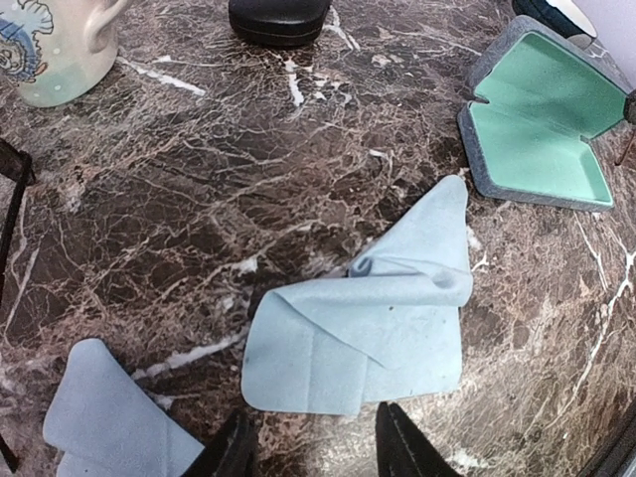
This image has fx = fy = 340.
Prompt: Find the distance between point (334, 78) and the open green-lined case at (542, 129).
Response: 6.8 inches

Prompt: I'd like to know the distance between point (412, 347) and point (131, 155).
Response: 6.7 inches

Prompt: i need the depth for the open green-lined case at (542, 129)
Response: 8.6 inches

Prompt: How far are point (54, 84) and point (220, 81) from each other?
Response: 3.8 inches

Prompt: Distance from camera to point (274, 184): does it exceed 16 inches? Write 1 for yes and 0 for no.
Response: 0

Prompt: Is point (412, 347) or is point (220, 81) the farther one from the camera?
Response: point (220, 81)

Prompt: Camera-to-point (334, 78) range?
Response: 7.8 inches

